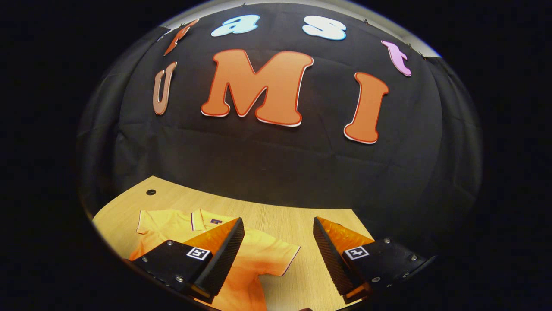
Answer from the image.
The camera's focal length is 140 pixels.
deeper object, the surface at (347,82) vs the surface at (179,126)	the surface at (179,126)
nearer the camera, the surface at (308,197) or the surface at (334,228)	the surface at (334,228)
viewer distance to the surface at (376,155)	45 cm
dist the surface at (352,225) to the surface at (179,126)	85 cm
the surface at (352,225) camera distance	42 cm
camera range to the surface at (312,82)	39 cm
spatial distance the surface at (308,197) to the surface at (347,82)	54 cm
